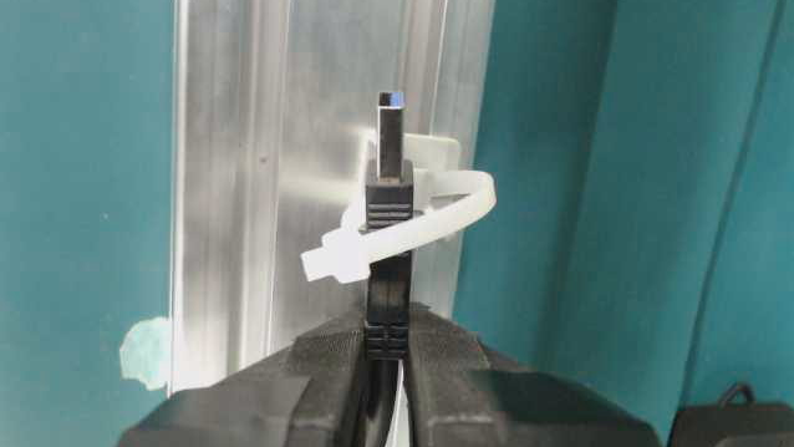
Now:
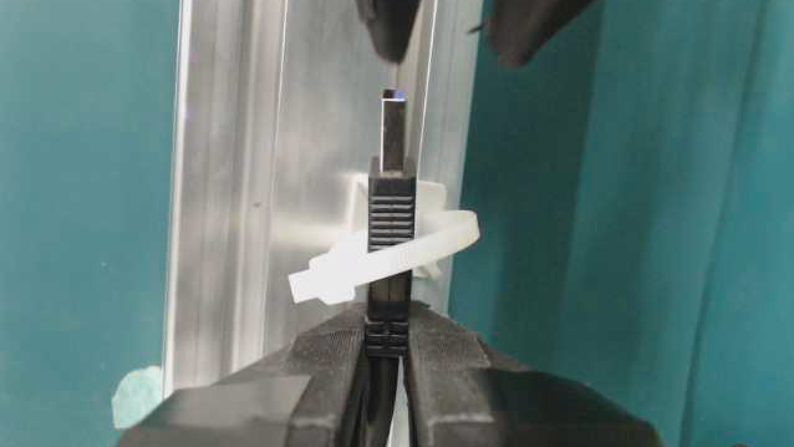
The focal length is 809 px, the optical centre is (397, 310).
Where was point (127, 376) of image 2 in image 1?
[134, 327]
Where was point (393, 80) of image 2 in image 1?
[406, 31]
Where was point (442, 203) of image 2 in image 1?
[454, 162]
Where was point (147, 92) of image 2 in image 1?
[144, 36]
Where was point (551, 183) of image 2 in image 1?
[567, 124]
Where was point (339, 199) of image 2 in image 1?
[349, 159]
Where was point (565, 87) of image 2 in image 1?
[586, 22]
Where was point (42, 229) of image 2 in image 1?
[41, 181]
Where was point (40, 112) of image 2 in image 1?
[32, 58]
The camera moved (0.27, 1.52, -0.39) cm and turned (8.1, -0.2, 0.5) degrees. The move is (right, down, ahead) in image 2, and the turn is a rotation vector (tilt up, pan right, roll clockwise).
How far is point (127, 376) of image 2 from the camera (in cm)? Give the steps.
In image 1: (134, 327)
Lens distortion: small
Corrected for the turn = (134, 327) rotated by (-8.1, 0.2, -0.5) degrees = (134, 445)
Shift in y = 445 - 376 = 69 px
Pixels from centre = 445 - 310 = 135 px
Depth = (focal length × move down - pixels from centre × move ahead) / shift = (809 × 1.52 - 135 × (-0.39)) / 69 = (1229.68 - (-52.65)) / 69 = 1282.33 / 69 = 18.6 cm
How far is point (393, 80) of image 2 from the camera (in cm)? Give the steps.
In image 1: (406, 31)
Lens distortion: small
Corrected for the turn = (406, 31) rotated by (-8.1, 0.2, -0.5) degrees = (407, 154)
Shift in y = 154 - 80 = 74 px
Pixels from centre = 154 - 310 = -156 px
Depth = (focal length × move down - pixels from centre × move ahead) / shift = (809 × 1.52 - (-156) × (-0.39)) / 74 = (1229.68 - 60.84) / 74 = 1168.84 / 74 = 15.8 cm
